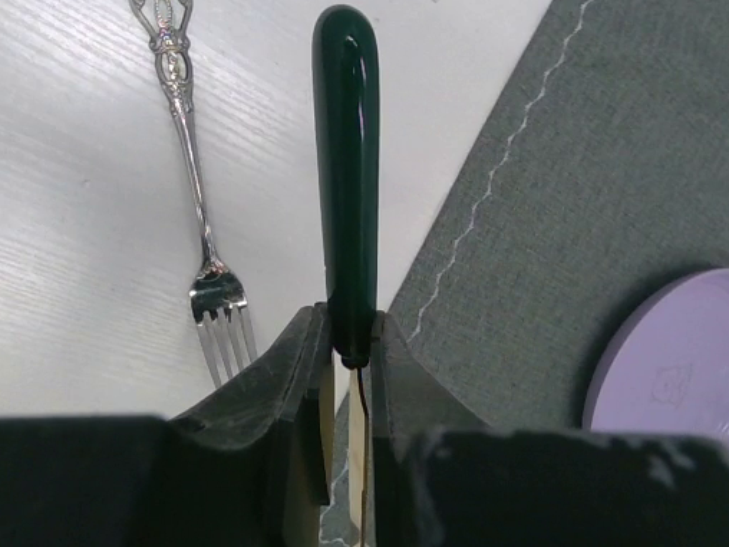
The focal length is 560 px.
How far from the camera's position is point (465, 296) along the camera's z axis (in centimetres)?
33.3

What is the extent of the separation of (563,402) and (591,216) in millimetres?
130

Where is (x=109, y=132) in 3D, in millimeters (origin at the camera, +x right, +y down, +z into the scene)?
(-110, -61, 242)

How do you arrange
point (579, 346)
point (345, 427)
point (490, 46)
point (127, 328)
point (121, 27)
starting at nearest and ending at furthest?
point (121, 27), point (127, 328), point (490, 46), point (345, 427), point (579, 346)

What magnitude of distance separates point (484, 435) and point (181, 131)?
9.69 inches

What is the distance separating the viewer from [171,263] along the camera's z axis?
266 millimetres

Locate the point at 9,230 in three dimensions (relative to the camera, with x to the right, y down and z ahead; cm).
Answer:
(-15.1, -1.8, 23.8)

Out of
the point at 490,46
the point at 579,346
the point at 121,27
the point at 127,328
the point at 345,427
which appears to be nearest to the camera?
the point at 121,27

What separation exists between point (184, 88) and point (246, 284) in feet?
0.32

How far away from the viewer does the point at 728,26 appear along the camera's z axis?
0.35 meters

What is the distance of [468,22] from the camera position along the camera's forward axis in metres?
0.29

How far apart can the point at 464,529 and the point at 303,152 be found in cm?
25.9

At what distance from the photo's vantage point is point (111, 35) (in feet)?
0.76

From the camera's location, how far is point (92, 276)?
255 mm

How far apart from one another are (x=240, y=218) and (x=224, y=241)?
1.4cm

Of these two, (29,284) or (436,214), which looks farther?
(436,214)

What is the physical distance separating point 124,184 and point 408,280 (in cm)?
15.3

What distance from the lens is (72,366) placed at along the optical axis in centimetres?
26.2

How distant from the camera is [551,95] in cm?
31.8

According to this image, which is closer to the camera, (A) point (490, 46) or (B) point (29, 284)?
(B) point (29, 284)

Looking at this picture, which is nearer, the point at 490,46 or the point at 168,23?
the point at 168,23

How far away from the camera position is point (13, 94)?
226mm

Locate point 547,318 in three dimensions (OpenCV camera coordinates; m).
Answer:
(0.118, 0.029, 0.361)
